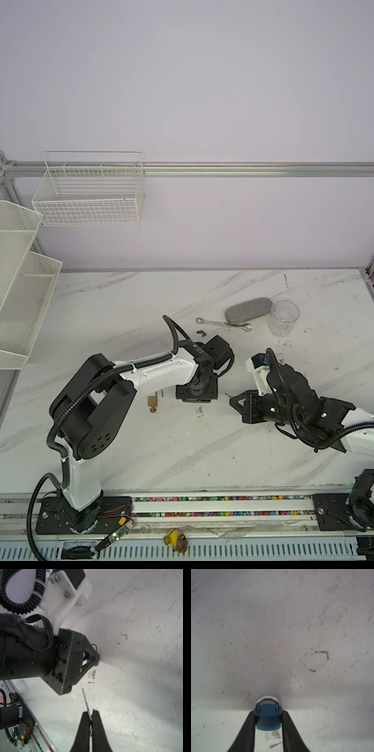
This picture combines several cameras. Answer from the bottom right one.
**Question:** Gripper-to-blue padlock near (267,709) alignment offset, please.
**Answer:** left 0.001 m and up 0.010 m

